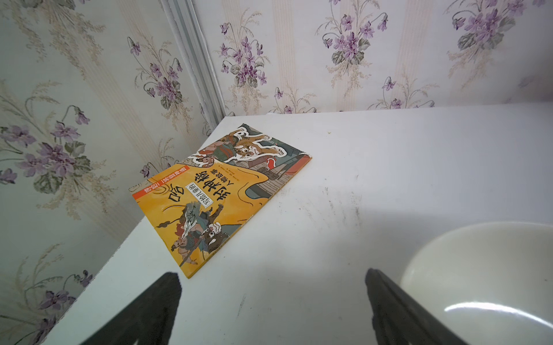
(1) How far must I translate sideways so my jaws align with the orange picture book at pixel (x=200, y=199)?
Solution: Left by 4.0 inches
(2) Give the along-axis distance from the fingertip plane to the orange picture book.
Solution: Roughly 6.5 inches
